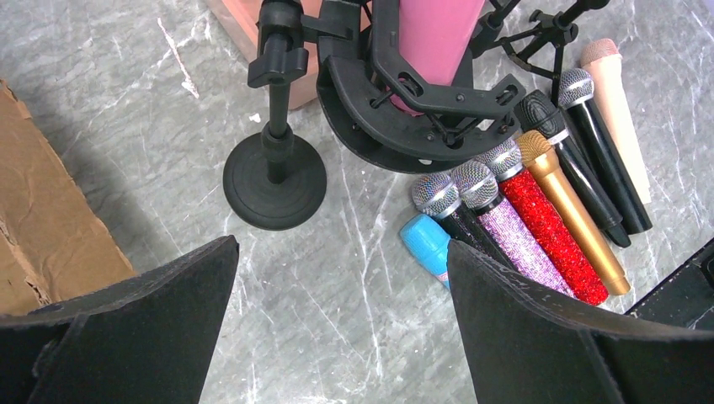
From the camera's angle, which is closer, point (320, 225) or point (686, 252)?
point (320, 225)

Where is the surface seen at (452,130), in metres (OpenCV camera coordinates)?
(0.039, -0.029, 0.145)

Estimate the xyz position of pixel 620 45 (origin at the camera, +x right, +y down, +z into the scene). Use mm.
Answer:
(411, -247, 559)

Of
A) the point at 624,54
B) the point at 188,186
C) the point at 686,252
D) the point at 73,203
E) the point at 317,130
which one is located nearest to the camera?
the point at 73,203

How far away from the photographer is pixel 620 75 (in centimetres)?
49.8

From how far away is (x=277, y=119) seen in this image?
231mm

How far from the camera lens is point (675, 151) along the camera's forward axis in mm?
544

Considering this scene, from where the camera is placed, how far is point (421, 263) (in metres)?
0.40

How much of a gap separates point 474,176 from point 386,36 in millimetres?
302

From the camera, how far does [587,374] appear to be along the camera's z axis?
0.06 meters

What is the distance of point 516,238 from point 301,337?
264mm

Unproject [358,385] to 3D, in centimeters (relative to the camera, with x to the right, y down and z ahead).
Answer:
(0.2, 19.1, 38.2)

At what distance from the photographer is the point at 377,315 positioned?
400 millimetres

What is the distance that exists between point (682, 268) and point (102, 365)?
0.67m

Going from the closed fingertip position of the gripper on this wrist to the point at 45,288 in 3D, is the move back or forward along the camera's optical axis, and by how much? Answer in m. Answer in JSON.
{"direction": "forward", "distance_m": 0.077}

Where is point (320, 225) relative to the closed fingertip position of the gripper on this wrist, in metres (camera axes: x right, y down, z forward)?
(-0.033, 0.007, 0.255)

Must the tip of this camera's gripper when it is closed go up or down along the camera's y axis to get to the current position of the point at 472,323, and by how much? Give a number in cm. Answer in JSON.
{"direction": "down", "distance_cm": 2.1}

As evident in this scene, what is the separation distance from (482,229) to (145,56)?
0.42m

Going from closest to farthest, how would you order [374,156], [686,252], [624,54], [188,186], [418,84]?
[418,84]
[374,156]
[188,186]
[686,252]
[624,54]

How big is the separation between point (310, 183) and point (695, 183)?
580mm

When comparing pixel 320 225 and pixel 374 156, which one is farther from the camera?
pixel 320 225

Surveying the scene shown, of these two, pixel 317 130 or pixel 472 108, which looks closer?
pixel 472 108

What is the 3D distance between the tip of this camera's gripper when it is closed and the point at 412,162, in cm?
5.0

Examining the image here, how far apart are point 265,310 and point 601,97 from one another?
0.52 meters

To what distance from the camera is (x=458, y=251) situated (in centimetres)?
13.3

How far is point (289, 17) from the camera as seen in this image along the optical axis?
13.8 centimetres

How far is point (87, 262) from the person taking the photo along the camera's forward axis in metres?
0.26
